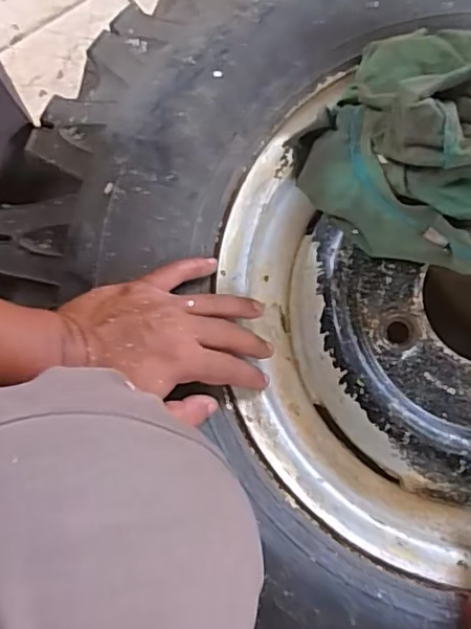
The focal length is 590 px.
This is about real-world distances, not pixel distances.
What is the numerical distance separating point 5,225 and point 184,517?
1.216 feet

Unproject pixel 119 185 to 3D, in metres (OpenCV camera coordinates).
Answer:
(-0.080, -0.096, 0.463)

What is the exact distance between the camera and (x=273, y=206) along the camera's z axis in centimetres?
49.8

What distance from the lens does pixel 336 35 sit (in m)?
0.486

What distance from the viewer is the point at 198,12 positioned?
1.642 feet

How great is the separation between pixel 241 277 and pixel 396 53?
0.713 ft

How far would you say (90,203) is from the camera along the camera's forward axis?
463 millimetres

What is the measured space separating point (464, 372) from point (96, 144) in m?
0.340

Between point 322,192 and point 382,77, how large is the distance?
0.099 m

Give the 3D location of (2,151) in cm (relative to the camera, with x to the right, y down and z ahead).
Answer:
(-18.2, -13.3, 52.1)

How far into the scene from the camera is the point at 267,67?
0.486 meters

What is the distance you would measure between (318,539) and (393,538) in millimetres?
56

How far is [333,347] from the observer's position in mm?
457

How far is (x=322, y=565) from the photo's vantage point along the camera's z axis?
0.389 metres

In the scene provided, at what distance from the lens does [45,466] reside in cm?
16.7

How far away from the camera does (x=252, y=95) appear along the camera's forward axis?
483 millimetres

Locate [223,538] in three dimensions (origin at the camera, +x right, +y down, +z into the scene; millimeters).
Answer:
(-1, 69, 183)

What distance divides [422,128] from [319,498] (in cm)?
26.9
